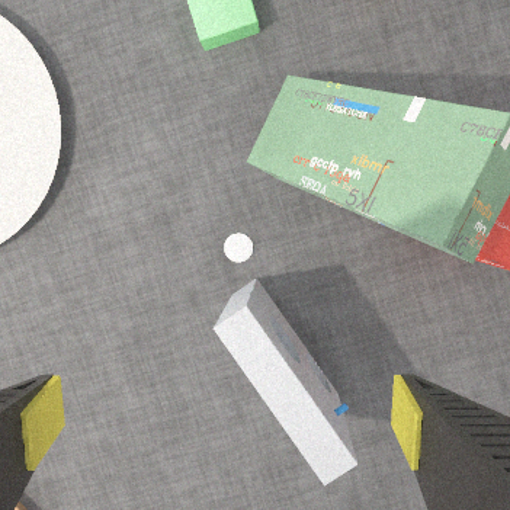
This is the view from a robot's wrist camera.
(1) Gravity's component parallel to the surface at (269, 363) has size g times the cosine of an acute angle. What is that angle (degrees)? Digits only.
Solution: 90
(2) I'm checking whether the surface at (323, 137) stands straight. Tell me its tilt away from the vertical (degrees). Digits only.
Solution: 44
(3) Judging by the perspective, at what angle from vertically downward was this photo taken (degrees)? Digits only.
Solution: 7
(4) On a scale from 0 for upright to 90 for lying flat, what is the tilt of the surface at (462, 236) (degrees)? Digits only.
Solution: 46
